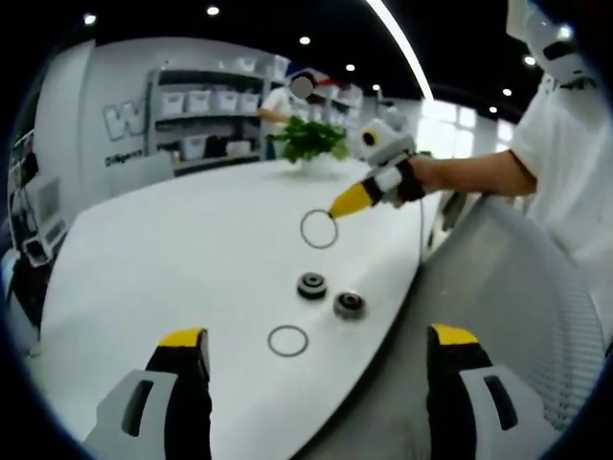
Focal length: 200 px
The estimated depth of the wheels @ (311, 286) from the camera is 0.273 m.
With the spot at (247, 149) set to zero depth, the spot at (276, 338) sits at -2.291 m.
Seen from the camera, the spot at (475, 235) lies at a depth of 0.243 m.
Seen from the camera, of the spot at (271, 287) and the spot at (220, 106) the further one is the spot at (220, 106).
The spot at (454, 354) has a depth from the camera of 0.064 m.
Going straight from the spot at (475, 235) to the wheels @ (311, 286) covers 0.264 m.
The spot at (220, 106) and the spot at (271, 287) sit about 2.269 m from each other.
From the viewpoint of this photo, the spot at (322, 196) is 0.695 m away.
